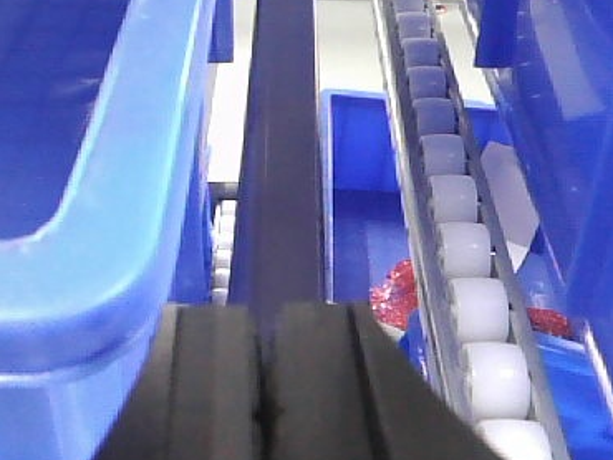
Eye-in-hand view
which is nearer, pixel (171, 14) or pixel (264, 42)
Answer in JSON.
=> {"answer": "pixel (171, 14)"}
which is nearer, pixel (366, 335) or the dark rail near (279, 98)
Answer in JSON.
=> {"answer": "pixel (366, 335)"}
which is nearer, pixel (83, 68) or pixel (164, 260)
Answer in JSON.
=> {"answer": "pixel (164, 260)"}
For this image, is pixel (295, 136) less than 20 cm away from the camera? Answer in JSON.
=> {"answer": false}
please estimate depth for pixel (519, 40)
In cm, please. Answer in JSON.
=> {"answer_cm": 44.8}
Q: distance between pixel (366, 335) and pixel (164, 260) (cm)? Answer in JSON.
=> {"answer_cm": 4.6}
